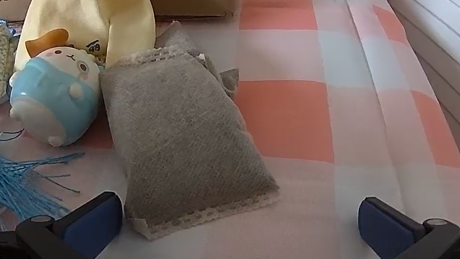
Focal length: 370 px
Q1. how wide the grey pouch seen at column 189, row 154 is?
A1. about 5.6cm

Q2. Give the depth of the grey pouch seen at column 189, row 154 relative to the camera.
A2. about 14.8cm

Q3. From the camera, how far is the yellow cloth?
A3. about 19.6cm

